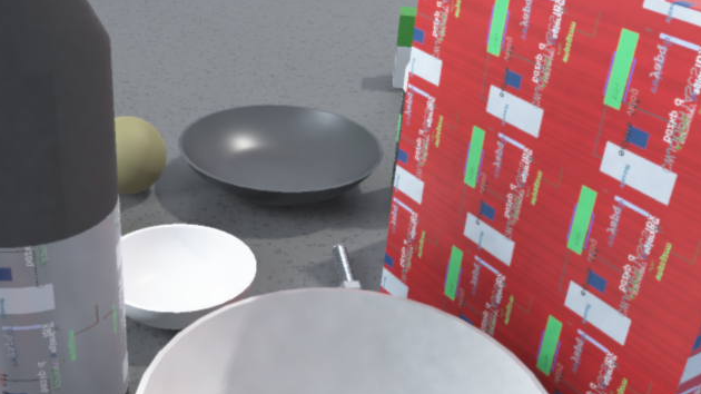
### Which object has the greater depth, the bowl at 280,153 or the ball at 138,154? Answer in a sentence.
Depth comparison of the bowl at 280,153 and the ball at 138,154: the farther is the bowl.

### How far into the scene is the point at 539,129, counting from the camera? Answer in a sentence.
The depth of the point at 539,129 is 42.3 cm.

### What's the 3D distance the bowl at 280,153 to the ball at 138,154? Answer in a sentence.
The segment joining the bowl at 280,153 and the ball at 138,154 has a length of 16.5 cm.

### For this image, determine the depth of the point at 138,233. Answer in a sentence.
The distance between the lens and the point at 138,233 is 59.7 cm.

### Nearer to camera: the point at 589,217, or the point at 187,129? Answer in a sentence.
Of the point at 589,217 and the point at 187,129, the one in front from the camera's view is the point at 589,217.

